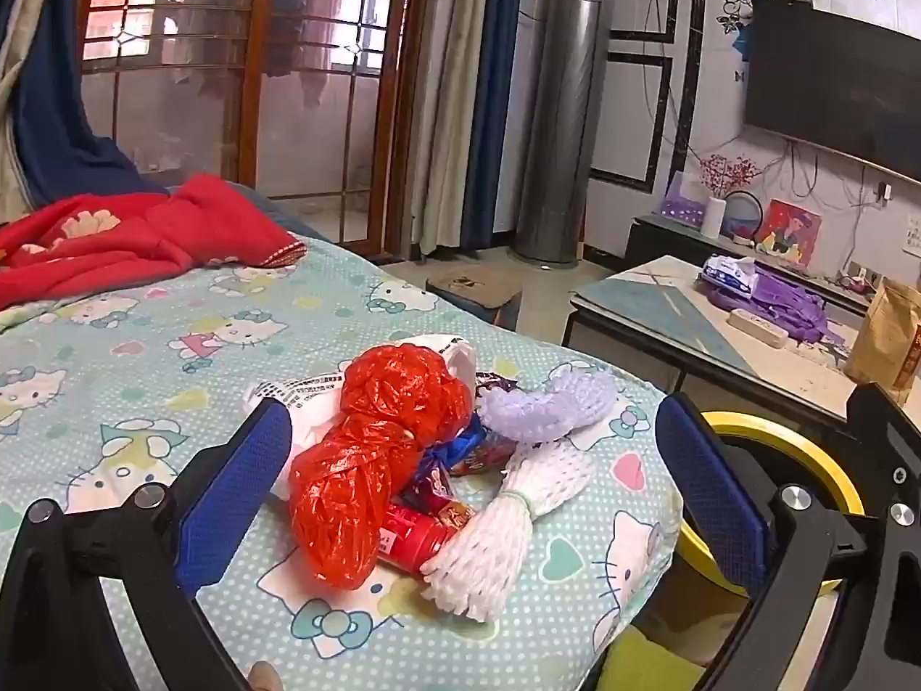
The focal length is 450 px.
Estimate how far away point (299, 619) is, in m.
0.161
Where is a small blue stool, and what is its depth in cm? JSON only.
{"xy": [478, 290], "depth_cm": 150.2}
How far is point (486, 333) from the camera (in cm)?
48.5
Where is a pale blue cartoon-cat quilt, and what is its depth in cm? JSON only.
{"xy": [148, 402], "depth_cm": 28.1}
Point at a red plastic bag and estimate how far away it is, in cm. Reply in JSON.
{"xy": [402, 402], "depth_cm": 21.7}
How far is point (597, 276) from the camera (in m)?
2.533
